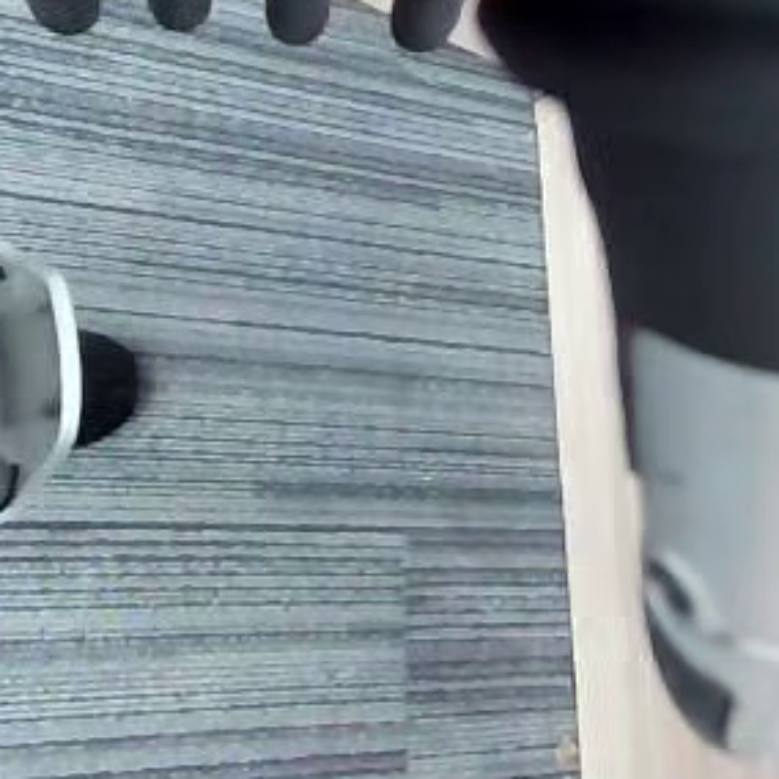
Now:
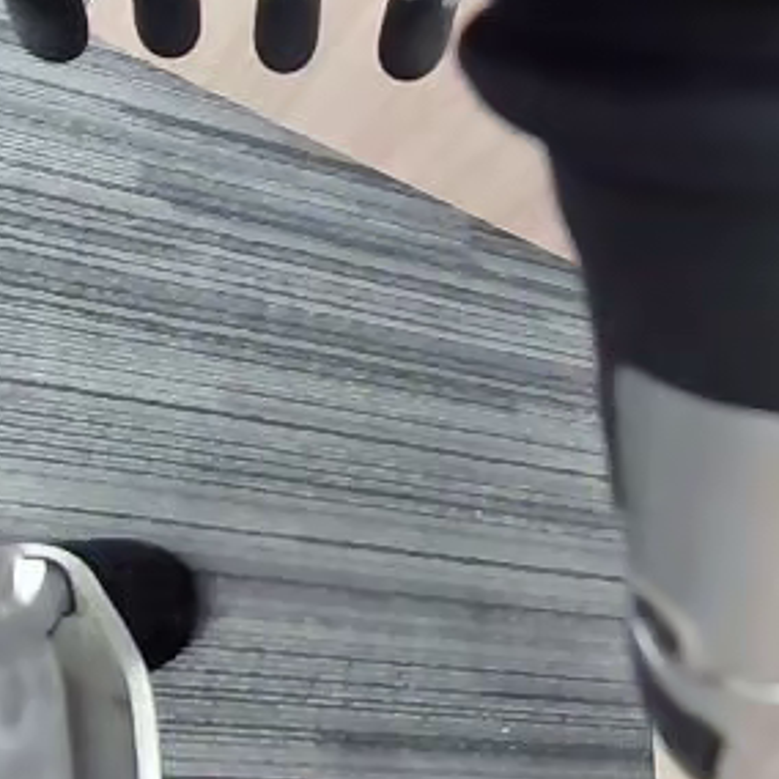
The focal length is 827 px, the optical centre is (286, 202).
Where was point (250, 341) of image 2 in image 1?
[179, 147]
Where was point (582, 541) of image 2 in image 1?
[501, 321]
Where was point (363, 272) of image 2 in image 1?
[289, 81]
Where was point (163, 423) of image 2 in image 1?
[97, 223]
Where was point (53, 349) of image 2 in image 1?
out of view
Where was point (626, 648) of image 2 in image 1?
[538, 410]
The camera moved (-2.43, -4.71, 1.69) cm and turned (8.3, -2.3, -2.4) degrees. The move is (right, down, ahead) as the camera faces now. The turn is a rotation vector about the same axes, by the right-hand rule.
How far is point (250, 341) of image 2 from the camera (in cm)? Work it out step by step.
Match in image 1: (179, 147)
Lens distortion: small
With the camera's turn undone = (179, 147) rotated by (-8.3, 2.3, 2.4) degrees = (212, 263)
Disparity in y = 263 - 341 = -78 px
Pixels from centre = 263 - 202 = 61 px
Depth = (focal length * move down - pixels from centre * move ahead) / disparity = (827 * (-4.71) - 61 * 1.69) / (-78) = (-3895.17 - 103.09) / (-78) = -3998.26 / (-78) = 51.3 cm
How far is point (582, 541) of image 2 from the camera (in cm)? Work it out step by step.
Match in image 1: (501, 321)
Lens distortion: small
With the camera's turn undone = (501, 321) rotated by (-8.3, 2.3, 2.4) degrees = (537, 459)
Disparity in y = 459 - 541 = -82 px
Pixels from centre = 459 - 202 = 257 px
Depth = (focal length * move down - pixels from centre * move ahead) / disparity = (827 * (-4.71) - 257 * 1.69) / (-82) = (-3895.17 - 434.33) / (-82) = -4329.5 / (-82) = 52.8 cm
